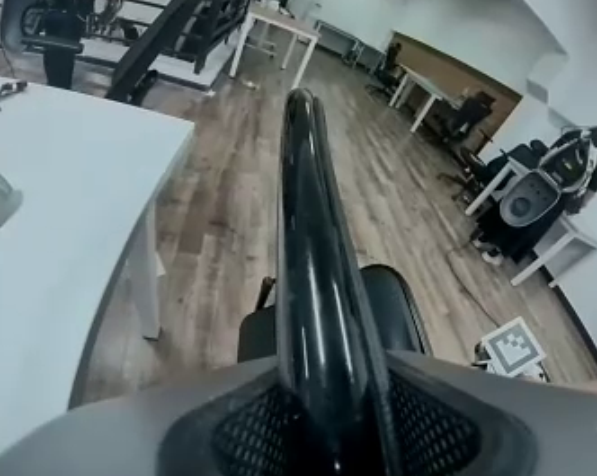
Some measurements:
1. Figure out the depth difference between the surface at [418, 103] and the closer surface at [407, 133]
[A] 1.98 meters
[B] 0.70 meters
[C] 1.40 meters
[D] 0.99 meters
D
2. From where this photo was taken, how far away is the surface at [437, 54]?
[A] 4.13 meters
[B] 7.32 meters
A
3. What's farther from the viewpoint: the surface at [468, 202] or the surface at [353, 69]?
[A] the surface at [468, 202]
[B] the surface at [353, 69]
B
